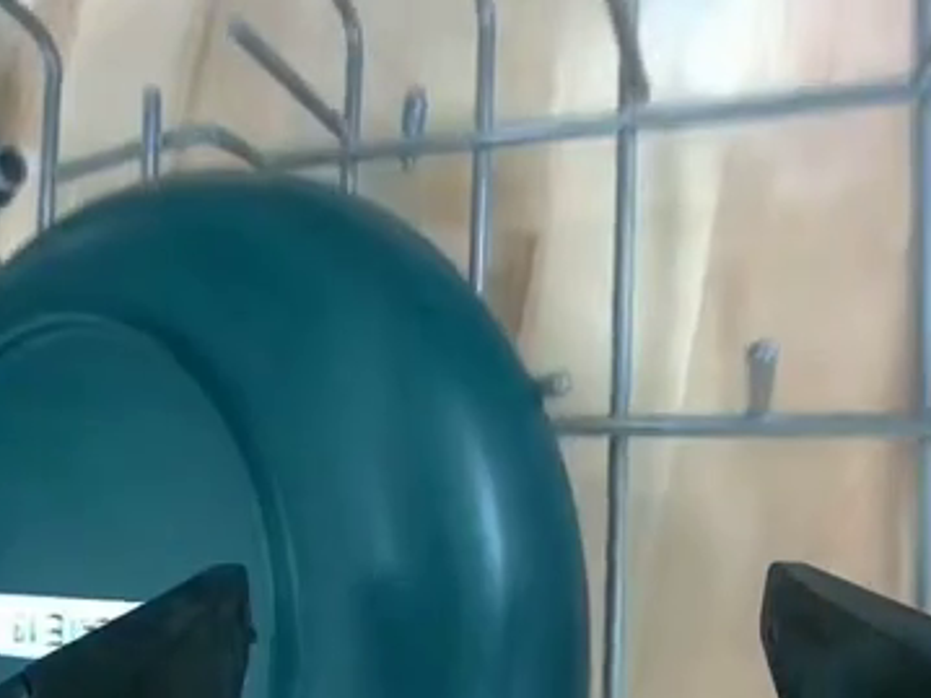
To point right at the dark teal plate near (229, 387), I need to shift 0.049 meters left and 0.016 meters up.
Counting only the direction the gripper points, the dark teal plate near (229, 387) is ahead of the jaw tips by 0.043 meters.
